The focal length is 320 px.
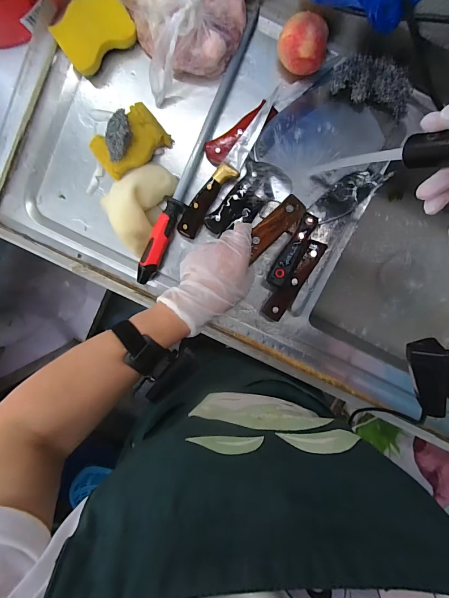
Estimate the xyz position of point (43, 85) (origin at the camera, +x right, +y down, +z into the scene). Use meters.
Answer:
(-0.271, -0.323, 0.477)

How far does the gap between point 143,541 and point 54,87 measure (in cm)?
58.8

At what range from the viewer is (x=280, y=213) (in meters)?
0.429

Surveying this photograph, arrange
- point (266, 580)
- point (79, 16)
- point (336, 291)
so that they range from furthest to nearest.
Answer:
1. point (336, 291)
2. point (79, 16)
3. point (266, 580)

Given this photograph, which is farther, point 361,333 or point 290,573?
point 361,333

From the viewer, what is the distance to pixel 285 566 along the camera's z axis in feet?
0.534

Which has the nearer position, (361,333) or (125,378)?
(125,378)

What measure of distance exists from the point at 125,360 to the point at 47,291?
1147mm

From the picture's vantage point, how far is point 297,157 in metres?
0.451

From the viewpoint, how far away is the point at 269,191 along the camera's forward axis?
0.481 meters

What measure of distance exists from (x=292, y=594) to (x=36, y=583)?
5.19 inches

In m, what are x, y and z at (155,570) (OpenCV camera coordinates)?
(-0.033, 0.129, 0.161)

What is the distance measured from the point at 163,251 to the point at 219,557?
40.3 centimetres

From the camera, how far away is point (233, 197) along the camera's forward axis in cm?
47.7

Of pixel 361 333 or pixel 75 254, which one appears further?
pixel 361 333

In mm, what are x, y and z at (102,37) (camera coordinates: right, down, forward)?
(-170, -369, 442)

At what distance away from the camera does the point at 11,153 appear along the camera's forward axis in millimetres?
489

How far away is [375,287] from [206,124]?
481 millimetres

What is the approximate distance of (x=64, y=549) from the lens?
179 mm

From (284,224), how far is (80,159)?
33.8cm

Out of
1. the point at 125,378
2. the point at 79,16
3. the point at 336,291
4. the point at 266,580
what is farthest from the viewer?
the point at 336,291

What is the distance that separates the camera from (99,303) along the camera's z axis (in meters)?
1.293

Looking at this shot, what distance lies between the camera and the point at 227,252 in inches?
15.50
